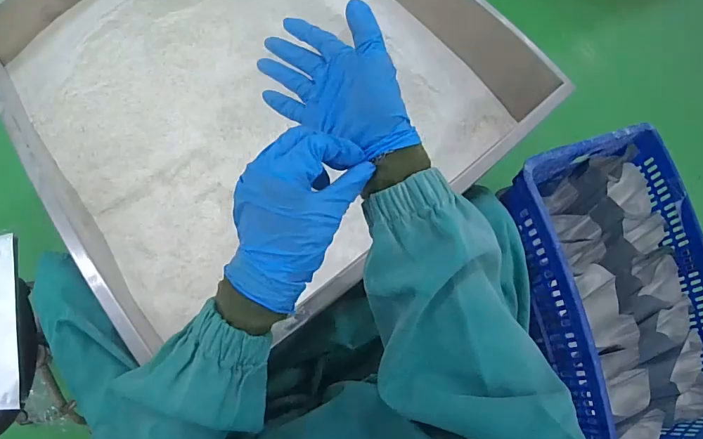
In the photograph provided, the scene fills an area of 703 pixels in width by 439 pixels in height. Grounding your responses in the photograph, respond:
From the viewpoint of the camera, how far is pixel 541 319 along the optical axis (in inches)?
25.45

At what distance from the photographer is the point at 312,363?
0.491 meters

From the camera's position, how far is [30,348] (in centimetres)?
44.6

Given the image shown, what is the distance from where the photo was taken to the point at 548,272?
0.619 metres

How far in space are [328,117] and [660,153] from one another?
0.766 meters

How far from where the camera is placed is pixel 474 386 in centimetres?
30.0

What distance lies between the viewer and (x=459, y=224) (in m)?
0.303

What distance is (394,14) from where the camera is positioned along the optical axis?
0.783 meters

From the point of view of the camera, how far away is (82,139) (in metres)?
0.642

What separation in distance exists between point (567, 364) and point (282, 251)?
0.554 m

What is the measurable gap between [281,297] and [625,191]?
2.788 ft

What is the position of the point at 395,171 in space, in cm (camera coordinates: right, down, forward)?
(3.3, -3.6, 32.0)

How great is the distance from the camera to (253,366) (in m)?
0.293

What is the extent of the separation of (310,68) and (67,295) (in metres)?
0.352

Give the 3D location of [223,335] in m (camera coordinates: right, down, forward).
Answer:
(-0.086, 0.079, 0.277)

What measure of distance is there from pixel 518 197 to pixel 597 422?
1.200 feet

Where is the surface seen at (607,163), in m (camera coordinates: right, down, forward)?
(0.511, -0.119, 0.742)

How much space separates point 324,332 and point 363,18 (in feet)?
1.118
